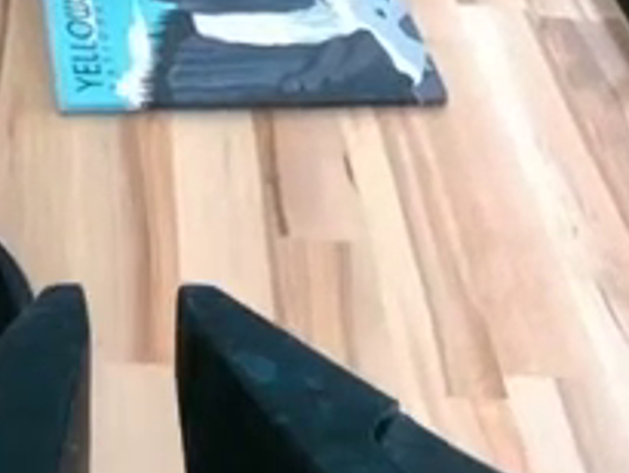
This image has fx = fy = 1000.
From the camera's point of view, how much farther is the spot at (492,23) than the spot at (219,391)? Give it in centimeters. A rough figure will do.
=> 57 centimetres
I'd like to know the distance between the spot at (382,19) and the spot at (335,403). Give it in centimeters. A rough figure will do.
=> 56 centimetres
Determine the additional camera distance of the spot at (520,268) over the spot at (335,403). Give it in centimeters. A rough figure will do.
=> 44 centimetres
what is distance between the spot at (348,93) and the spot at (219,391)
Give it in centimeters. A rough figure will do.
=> 49 centimetres
